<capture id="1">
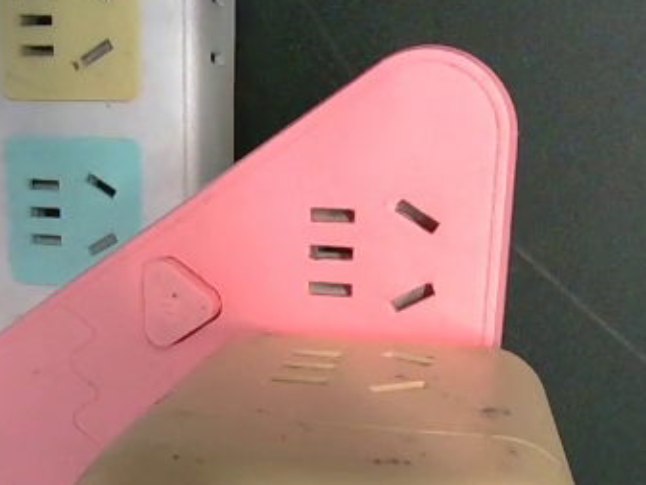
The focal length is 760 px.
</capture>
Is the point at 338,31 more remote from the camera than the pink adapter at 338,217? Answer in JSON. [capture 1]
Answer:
{"answer": true}
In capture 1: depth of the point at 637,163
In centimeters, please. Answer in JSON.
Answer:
{"answer_cm": 17.8}
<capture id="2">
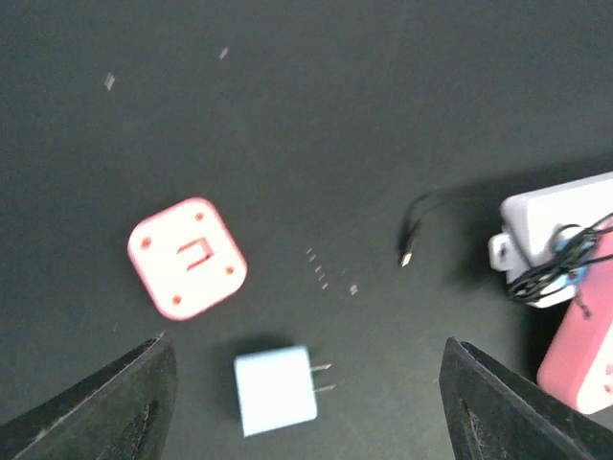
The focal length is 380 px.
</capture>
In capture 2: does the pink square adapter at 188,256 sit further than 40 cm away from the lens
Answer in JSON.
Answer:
{"answer": false}
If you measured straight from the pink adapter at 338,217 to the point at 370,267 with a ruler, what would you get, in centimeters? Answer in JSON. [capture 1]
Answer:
{"answer_cm": 1.0}
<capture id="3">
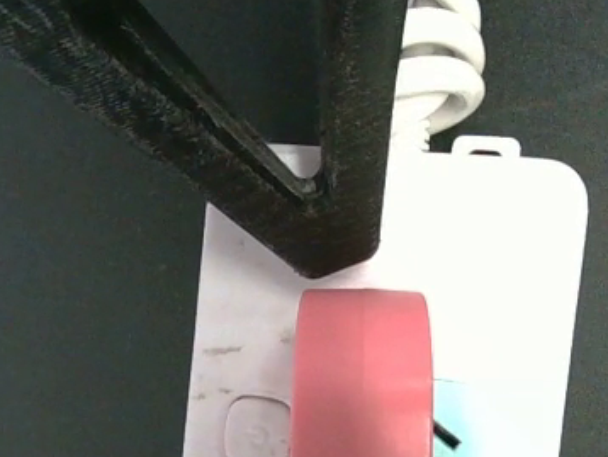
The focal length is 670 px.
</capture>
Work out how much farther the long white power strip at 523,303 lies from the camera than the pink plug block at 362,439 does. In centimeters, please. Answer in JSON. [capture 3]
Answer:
{"answer_cm": 4.9}
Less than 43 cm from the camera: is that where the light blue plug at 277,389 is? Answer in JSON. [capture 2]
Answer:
{"answer": true}
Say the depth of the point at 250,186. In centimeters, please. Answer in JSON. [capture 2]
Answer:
{"answer_cm": 26.8}
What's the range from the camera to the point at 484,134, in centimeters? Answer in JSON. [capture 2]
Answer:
{"answer_cm": 31.8}
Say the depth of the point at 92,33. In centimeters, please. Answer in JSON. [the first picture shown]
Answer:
{"answer_cm": 16.4}
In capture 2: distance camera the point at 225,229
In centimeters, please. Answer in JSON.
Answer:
{"answer_cm": 24.5}
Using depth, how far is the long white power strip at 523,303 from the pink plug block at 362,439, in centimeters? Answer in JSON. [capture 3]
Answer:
{"answer_cm": 6.1}
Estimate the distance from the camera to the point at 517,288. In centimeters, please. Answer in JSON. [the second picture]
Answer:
{"answer_cm": 25.6}
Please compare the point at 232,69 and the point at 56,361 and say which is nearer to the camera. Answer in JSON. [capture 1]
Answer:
{"answer": "point at 56,361"}
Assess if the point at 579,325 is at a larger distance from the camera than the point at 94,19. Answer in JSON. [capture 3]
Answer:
{"answer": true}
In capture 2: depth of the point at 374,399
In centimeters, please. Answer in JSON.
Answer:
{"answer_cm": 25.0}
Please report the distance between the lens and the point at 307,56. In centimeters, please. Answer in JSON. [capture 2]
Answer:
{"answer_cm": 30.3}
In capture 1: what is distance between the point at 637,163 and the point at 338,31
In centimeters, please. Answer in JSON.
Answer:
{"answer_cm": 7.7}
